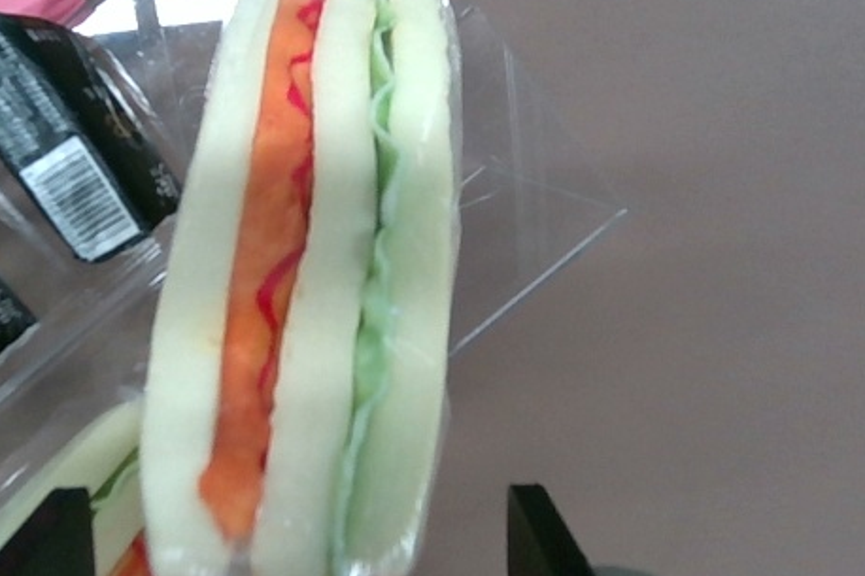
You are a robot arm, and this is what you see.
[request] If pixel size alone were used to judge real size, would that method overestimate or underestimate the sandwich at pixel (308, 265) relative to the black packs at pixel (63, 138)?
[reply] overestimate
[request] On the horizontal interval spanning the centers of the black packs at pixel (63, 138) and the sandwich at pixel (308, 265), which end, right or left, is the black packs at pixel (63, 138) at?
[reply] left
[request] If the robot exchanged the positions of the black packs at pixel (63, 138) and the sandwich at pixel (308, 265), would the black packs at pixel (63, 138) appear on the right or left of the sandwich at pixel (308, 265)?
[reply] right
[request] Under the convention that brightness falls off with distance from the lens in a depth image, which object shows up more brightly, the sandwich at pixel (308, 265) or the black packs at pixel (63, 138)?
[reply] the sandwich
